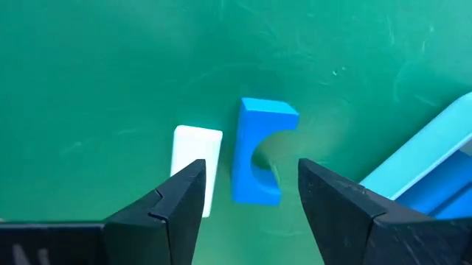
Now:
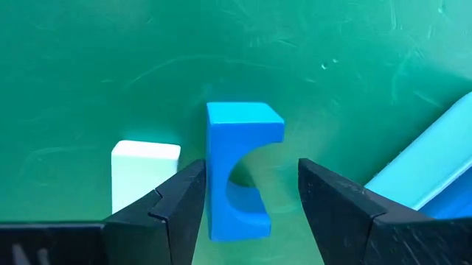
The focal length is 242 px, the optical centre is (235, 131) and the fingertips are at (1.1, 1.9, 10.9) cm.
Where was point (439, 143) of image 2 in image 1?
[433, 136]
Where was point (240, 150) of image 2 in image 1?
[262, 134]
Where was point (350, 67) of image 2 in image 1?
[357, 73]
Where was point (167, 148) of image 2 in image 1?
[212, 132]
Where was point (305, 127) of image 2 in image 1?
[319, 121]
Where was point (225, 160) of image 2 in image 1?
[250, 141]
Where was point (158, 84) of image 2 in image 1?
[209, 84]
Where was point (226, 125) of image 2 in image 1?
[252, 112]
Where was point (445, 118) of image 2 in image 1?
[441, 117]
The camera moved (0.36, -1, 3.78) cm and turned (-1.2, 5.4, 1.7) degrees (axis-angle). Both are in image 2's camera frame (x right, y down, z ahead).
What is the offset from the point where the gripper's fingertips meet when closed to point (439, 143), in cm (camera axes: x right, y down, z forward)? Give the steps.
Match in image 1: (433, 136)
Lens distortion: small
Without the rotation = (433, 136) rotated by (1.2, -5.4, -1.7) degrees = (398, 126)
Disparity in x = 398 - 439 = -41 px
Pixels from centre = 398 - 235 = 163 px
Depth = (focal length · move right - pixels from centre · move ahead) / disparity = (242 · 0.36 - 163 · 3.78) / (-41) = (87.12 - 616.14) / (-41) = -529.02 / (-41) = 12.9 cm
Right of the camera ≈ 11.1 cm
Down from the camera ≈ 0.7 cm
Offset = (right, down, depth) - fingertips = (11.1, 0.7, 12.9) - (1.1, 1.9, 10.9) = (10.0, -1.2, 2.0) cm
Between the fingers? no
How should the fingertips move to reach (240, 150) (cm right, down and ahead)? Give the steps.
Match in image 1: (262, 134)
Lens distortion: small
Without the rotation = (262, 134) rotated by (1.2, -5.4, -1.7) degrees = (239, 128)
Disparity in y = 128 - 150 = -22 px
Pixels from centre = 128 - 131 = -3 px
Depth = (focal length · move down - pixels from centre · move ahead) / disparity = (242 · (-1) - (-3) · 3.78) / (-22) = (-242 - (-11.34)) / (-22) = -230.66 / (-22) = 10.5 cm
Right of the camera = (x - centre x) · depth / focal length = (240 - 235) · 10.5 / 242 = 0.2 cm
Down from the camera = (y - centre y) · depth / focal length = (150 - 131) · 10.5 / 242 = 0.8 cm
Offset = (right, down, depth) - fingertips = (0.2, 0.8, 10.5) - (1.1, 1.9, 10.9) = (-0.9, -1.1, -0.4) cm
Between the fingers? maybe
